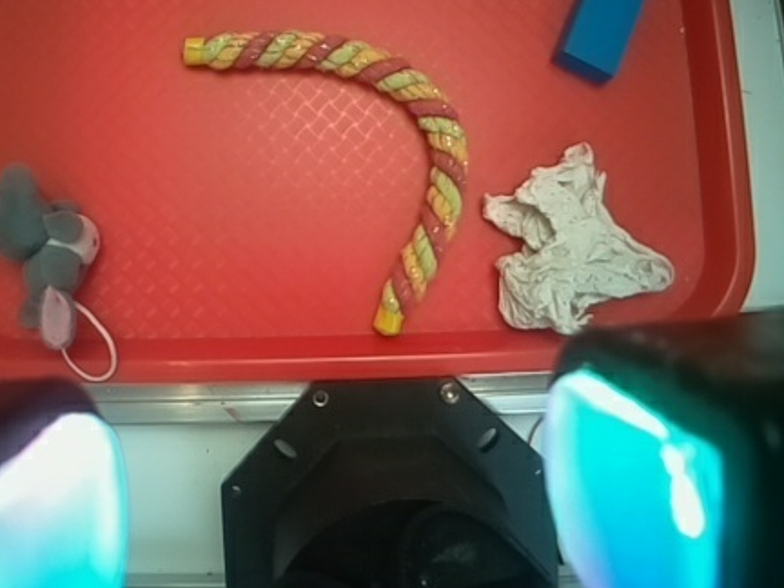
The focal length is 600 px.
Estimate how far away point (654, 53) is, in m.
0.302
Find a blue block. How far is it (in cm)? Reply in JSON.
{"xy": [603, 24], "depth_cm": 29.1}
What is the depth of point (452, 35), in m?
0.300
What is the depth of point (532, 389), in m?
0.283
